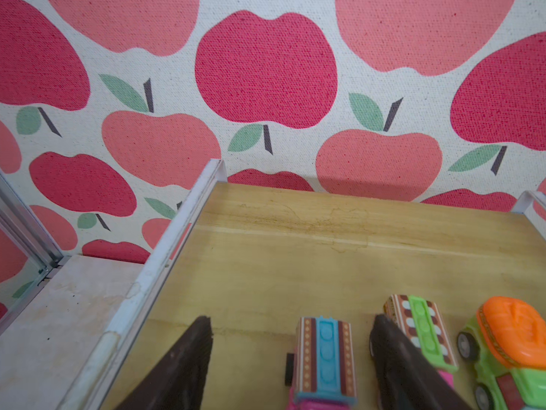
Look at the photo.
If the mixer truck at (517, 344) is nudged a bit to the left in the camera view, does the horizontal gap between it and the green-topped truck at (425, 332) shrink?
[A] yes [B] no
[A]
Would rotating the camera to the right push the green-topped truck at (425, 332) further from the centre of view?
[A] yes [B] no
[B]
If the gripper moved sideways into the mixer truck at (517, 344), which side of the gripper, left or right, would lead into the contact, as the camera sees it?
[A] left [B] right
[B]
